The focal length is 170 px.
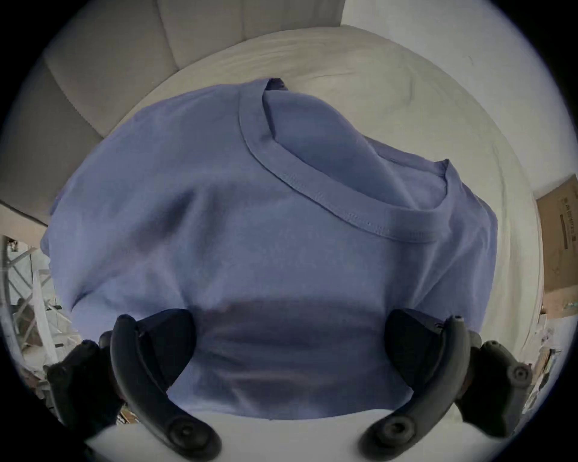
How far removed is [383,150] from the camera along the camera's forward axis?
0.120 m

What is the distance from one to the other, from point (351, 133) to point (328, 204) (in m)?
0.063

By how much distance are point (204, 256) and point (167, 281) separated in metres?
0.031

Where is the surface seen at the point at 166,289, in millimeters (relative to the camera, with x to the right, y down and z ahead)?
(-73, 34, 82)

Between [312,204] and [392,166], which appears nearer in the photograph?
[312,204]

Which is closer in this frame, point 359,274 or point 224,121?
point 359,274

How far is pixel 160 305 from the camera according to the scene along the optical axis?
0.080 m

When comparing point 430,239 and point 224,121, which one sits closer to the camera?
point 430,239

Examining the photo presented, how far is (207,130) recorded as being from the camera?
0.109m

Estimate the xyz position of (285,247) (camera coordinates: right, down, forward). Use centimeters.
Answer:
(-0.2, 0.8, 8.6)

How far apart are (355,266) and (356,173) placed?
0.063 metres

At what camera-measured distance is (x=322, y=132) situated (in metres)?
0.109

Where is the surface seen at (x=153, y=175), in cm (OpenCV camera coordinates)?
(-10.0, -4.1, 9.6)

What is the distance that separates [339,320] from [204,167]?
0.382ft

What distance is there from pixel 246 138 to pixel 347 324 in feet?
0.439

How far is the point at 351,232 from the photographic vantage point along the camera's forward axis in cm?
8.8

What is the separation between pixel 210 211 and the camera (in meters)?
0.089

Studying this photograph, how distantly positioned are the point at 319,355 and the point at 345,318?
0.026m

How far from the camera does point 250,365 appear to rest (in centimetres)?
6.9

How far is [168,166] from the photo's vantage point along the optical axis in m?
0.095

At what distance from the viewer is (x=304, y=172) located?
0.325 feet
